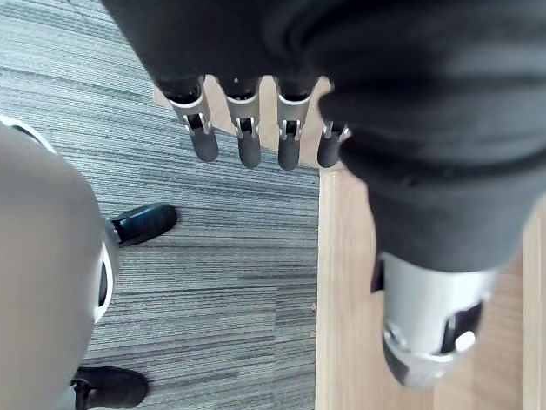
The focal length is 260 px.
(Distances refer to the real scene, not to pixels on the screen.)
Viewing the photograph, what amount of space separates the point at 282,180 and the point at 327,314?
1.150 ft

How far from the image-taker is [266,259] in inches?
25.13

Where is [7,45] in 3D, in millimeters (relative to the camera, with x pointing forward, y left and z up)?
(495, 487, 292)

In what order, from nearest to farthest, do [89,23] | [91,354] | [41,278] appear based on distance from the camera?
1. [41,278]
2. [91,354]
3. [89,23]

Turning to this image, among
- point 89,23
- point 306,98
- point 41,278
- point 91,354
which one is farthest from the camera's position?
point 89,23

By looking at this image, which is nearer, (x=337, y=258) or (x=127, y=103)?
(x=127, y=103)

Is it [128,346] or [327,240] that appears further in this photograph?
[327,240]

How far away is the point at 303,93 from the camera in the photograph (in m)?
0.12

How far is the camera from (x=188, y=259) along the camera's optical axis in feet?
1.88

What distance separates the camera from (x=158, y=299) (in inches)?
21.41

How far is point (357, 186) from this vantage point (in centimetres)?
67.4

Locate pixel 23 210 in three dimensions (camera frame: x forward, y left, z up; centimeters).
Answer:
(14.4, 13.2, -0.3)

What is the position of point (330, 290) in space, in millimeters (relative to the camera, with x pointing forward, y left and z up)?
(638, -143, -209)

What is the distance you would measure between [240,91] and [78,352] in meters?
0.21

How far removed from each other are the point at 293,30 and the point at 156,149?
58.7cm

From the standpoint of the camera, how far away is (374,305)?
664mm

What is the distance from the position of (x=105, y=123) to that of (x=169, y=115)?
121 mm

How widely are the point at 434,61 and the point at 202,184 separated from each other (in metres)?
0.59

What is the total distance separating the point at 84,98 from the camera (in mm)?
534

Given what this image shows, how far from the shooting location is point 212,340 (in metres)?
0.57

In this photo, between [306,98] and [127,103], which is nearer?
[306,98]

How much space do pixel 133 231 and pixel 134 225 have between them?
0.01m

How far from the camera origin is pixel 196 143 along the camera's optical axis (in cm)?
14.8
